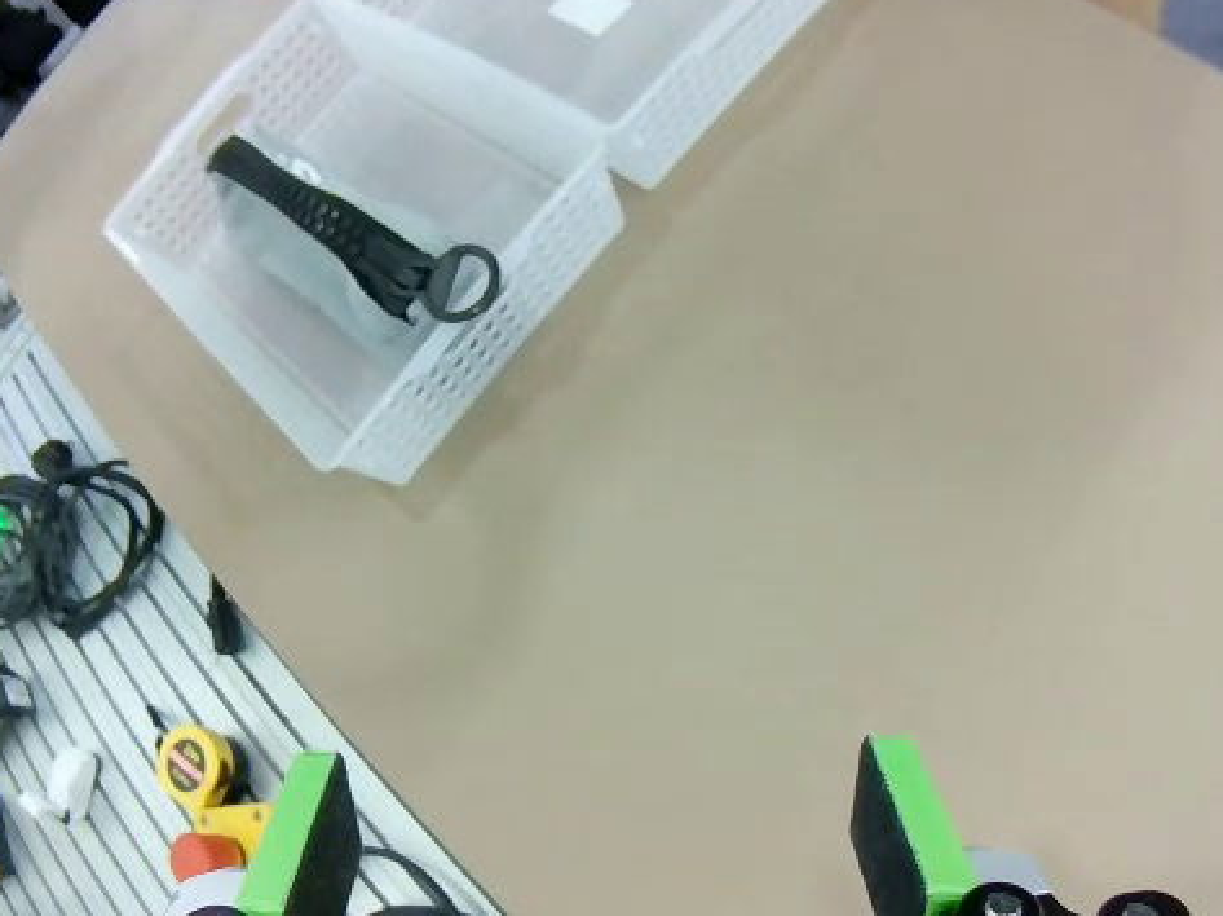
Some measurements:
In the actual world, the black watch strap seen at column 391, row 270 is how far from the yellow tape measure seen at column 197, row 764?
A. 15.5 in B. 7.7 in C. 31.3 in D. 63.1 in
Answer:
A. 15.5 in
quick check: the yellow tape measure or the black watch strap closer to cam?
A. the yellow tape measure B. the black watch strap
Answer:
B. the black watch strap
